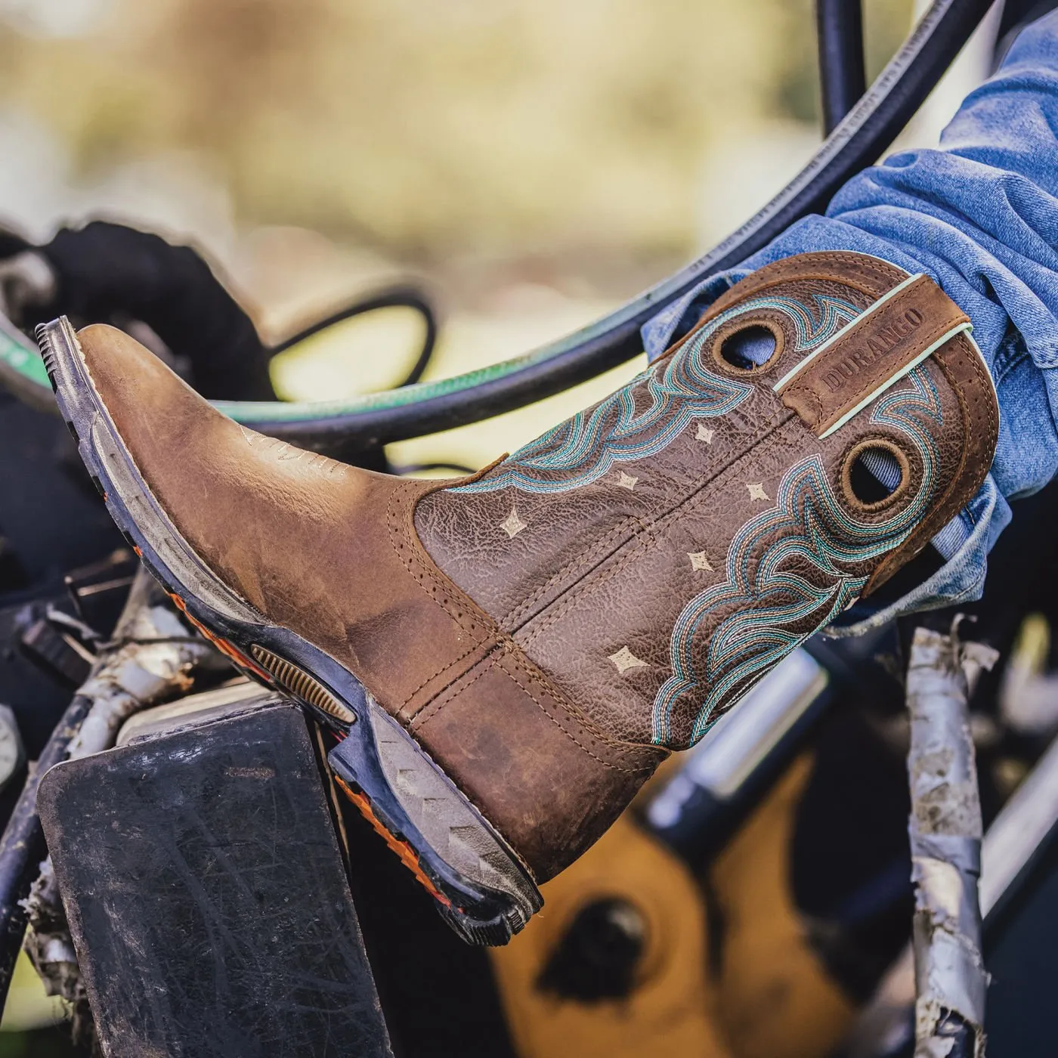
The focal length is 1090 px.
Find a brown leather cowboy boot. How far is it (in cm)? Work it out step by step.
Location: (558, 558)
Opposite edges: (203, 632), (988, 447)
Size in the image = √((988 − 203)² + (632 − 447)²) = 807 px
Real size ≈ 32.4 cm
Depth = focal length × real size ÷ size in the image = 1090 × 32.4 ÷ 807 = 43.8 cm
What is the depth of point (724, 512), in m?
0.432
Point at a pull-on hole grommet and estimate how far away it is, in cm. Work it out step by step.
Location: (748, 346)
Opposite edges: (714, 357), (783, 335)
Size in the image = √((783 − 714)² + (357 − 335)²) = 72 px
Real size ≈ 3.0 cm
Depth = focal length × real size ÷ size in the image = 1090 × 3.0 ÷ 72 = 45.4 cm
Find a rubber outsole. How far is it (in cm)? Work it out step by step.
Location: (312, 680)
Opposite edges: (37, 329), (515, 930)
Size in the image = √((515 − 37)² + (930 − 329)²) = 768 px
Real size ≈ 30.5 cm
Depth = focal length × real size ÷ size in the image = 1090 × 30.5 ÷ 768 = 43.3 cm
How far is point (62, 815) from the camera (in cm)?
44.8
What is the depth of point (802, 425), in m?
0.432
